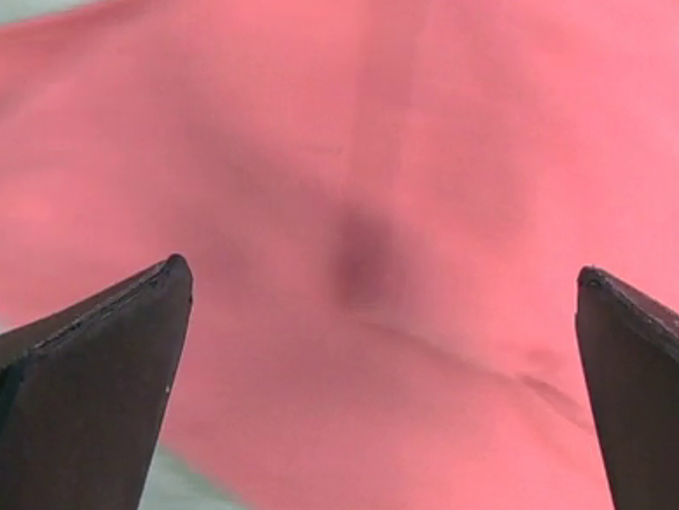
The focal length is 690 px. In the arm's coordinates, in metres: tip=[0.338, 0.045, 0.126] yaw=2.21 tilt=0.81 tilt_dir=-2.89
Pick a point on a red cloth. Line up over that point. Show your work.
Red cloth: at (524, 32)
Spot straight below the gripper: (280, 203)
Offset right in the image: about 0.099 m
Offset up in the image: about 0.066 m
Image right, in the arm's axes = (cos(yaw), sin(yaw)) = (cos(2.21), sin(2.21)) = (-0.597, 0.803)
Image up, in the arm's axes = (-sin(yaw), cos(yaw)) = (-0.803, -0.597)
Move = offset right * image right + offset up * image up = 0.099 * (-0.597, 0.803) + 0.066 * (-0.803, -0.597) = (-0.112, 0.040) m
New position = tip + move = (0.338, 0.045) + (-0.112, 0.040) = (0.226, 0.085) m
Length of the move = sqrt((-0.112)^2 + 0.040^2) = 0.119 m
Lined up already (within 0.02 m)? 0.119 >= 0.02, so no
